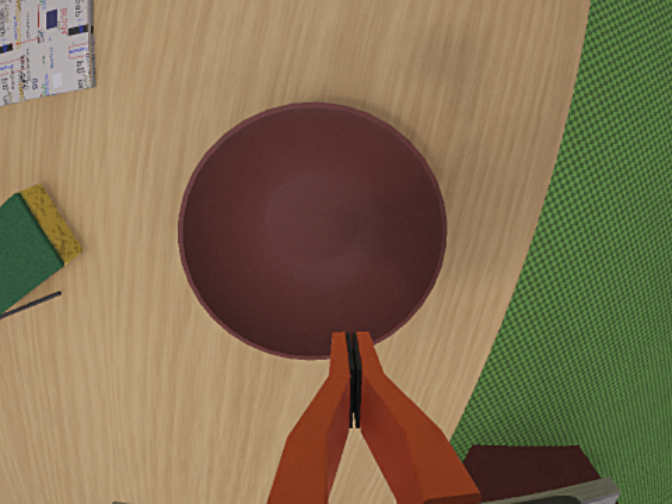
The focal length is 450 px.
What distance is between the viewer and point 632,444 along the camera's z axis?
4.734 feet

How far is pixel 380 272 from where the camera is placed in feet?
1.012

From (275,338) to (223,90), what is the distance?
168 millimetres

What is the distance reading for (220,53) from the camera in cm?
26.8

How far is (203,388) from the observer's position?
13.75 inches

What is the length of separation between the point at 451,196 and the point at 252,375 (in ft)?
0.681

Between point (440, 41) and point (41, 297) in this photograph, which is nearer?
point (440, 41)

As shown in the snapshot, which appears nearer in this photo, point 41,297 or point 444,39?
point 444,39

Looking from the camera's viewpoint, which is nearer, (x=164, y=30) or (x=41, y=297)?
(x=164, y=30)

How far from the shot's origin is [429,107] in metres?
0.289

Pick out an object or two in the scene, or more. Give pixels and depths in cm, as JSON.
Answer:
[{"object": "bowl", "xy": [311, 228], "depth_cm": 30.7}, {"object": "sponge", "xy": [14, 251], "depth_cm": 26.1}]

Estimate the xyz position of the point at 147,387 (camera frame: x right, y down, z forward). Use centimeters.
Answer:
(-15.9, 11.5, 34.6)

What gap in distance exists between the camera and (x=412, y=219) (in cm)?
28.9

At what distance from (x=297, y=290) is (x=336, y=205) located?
0.066m

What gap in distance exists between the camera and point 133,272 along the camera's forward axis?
312 millimetres

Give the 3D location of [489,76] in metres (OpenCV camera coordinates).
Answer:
(0.108, -0.122, 0.284)

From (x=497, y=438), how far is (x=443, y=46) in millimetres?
1380

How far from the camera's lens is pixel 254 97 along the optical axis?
0.916ft
